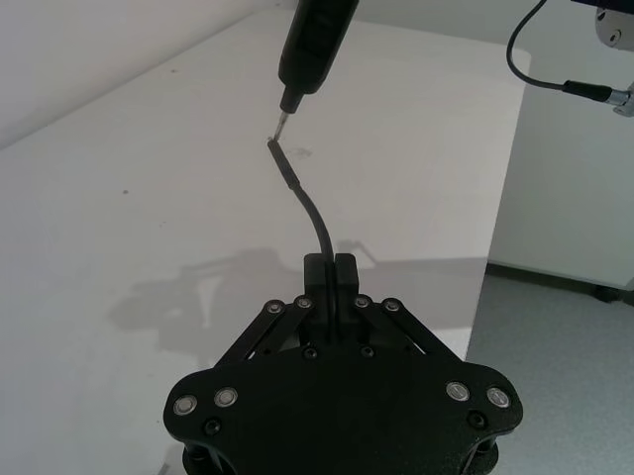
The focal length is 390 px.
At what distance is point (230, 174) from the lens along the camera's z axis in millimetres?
421

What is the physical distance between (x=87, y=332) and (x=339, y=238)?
8.43 inches

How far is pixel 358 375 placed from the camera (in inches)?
4.35

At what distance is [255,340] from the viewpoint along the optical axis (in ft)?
0.460

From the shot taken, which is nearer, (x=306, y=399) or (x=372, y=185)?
(x=306, y=399)

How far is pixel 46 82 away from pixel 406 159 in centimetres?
46.9

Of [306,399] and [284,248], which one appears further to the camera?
[284,248]

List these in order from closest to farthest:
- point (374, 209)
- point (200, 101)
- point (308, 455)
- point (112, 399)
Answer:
point (308, 455)
point (112, 399)
point (374, 209)
point (200, 101)

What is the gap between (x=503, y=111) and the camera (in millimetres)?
506

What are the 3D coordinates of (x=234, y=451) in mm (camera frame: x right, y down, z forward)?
(-19, 50, 90)

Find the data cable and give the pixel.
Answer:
(310,211)

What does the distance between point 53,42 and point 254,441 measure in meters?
0.598

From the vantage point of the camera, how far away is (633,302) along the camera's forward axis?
110.8 cm

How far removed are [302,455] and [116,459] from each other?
0.661ft

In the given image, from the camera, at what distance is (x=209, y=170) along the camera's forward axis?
16.72 inches

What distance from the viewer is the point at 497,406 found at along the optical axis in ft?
0.332

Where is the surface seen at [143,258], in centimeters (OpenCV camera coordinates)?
(-15.1, 1.7, 34.0)

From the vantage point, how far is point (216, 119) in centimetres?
50.1
